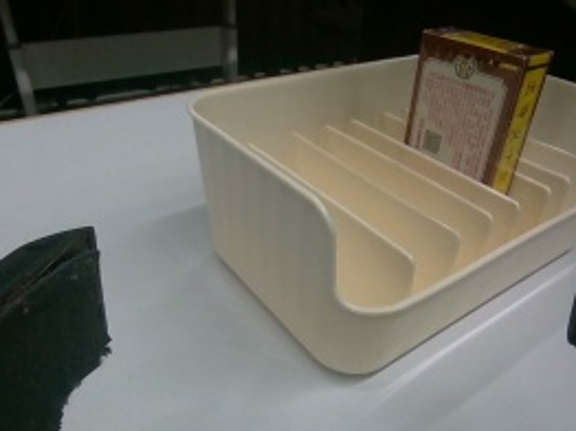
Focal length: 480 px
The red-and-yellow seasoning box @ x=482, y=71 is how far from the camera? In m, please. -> 0.241 m.
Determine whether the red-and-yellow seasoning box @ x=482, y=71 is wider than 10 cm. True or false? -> False.
